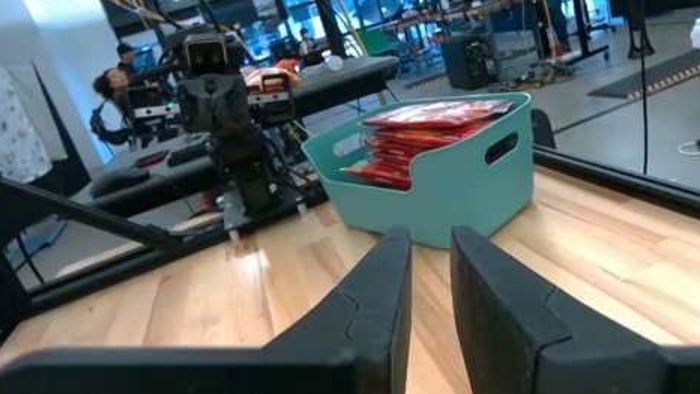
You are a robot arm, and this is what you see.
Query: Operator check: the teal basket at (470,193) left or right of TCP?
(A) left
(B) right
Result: (B)
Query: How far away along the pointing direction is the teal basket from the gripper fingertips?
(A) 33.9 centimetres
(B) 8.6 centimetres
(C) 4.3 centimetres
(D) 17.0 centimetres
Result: (A)
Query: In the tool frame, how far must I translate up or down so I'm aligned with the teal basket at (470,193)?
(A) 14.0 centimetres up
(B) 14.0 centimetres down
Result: (B)
